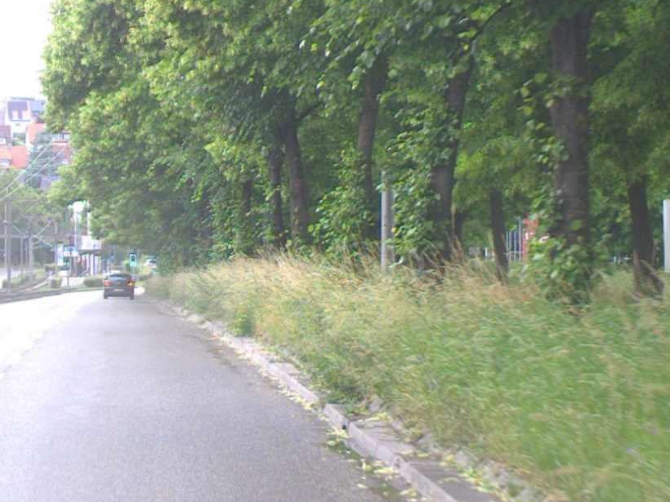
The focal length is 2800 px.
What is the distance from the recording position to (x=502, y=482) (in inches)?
658

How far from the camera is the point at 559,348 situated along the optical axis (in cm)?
1689

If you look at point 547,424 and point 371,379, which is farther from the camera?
point 371,379

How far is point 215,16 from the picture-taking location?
41777mm

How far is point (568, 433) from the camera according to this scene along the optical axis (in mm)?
15243

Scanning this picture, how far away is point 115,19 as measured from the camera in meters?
51.4

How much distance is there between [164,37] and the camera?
49076 millimetres

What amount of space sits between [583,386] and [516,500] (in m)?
0.76

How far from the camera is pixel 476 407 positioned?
60.0ft

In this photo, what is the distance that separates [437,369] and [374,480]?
1.91 m

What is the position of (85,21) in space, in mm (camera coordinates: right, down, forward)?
(-5513, -5052, 61773)

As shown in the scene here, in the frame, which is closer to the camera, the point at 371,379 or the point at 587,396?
the point at 587,396

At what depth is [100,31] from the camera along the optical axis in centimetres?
5154

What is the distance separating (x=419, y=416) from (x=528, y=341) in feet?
7.75

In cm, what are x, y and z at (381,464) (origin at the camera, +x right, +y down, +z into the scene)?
(33, 148, 1959)

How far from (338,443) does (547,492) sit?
20.3ft

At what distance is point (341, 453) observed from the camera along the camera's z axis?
20.4 meters

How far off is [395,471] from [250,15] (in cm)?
2168

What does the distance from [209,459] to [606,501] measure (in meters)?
6.40

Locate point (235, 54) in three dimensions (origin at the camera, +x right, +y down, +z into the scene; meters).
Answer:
(-1.61, -3.18, 45.50)
